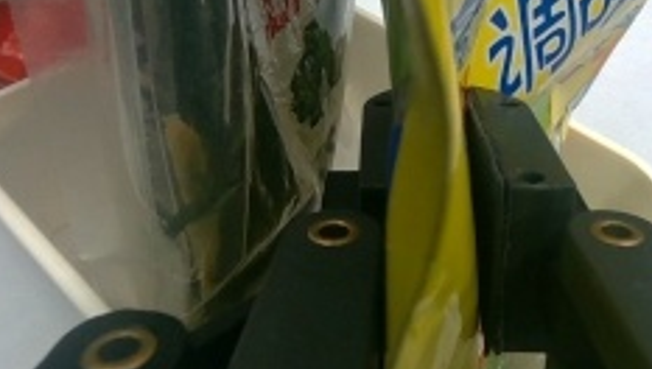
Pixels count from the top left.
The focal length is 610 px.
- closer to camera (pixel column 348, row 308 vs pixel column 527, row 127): pixel column 348, row 308
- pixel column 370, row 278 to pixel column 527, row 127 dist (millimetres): 38
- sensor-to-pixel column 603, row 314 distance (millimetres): 63
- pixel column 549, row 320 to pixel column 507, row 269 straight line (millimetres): 10
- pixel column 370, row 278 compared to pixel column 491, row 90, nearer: pixel column 370, row 278
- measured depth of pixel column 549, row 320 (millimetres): 81
